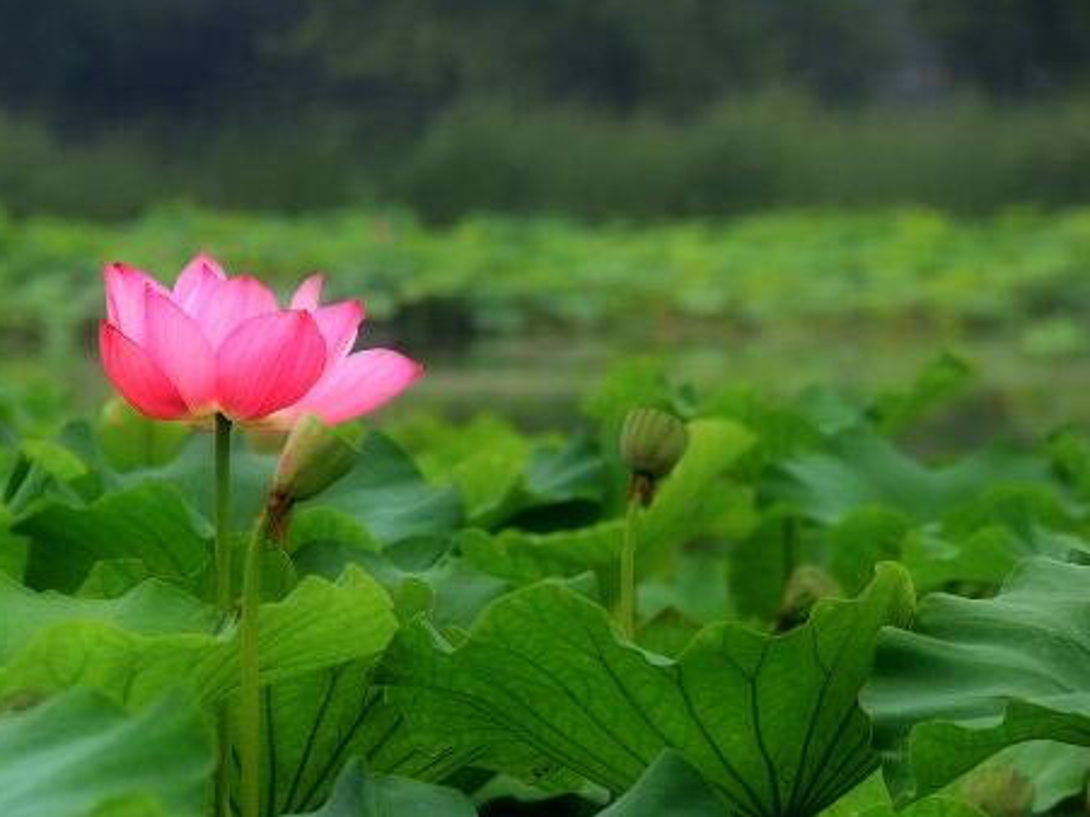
**Question:** The large round leaf @ <661, 704> — depth? Use a full sentence.
**Answer:** Seen from the camera, the large round leaf @ <661, 704> lies at a depth of 6.8 feet.

**Question:** The pink lotus flower — depth? Use a full sentence.
**Answer:** Seen from the camera, the pink lotus flower lies at a depth of 6.9 feet.

**Question:** The tall green stem @ <225, 607> — depth? Use a full sentence.
**Answer:** Seen from the camera, the tall green stem @ <225, 607> lies at a depth of 7.0 feet.

**Question:** The point at <155, 755> — depth? Use a full sentence.
**Answer:** Seen from the camera, the point at <155, 755> lies at a depth of 5.6 feet.

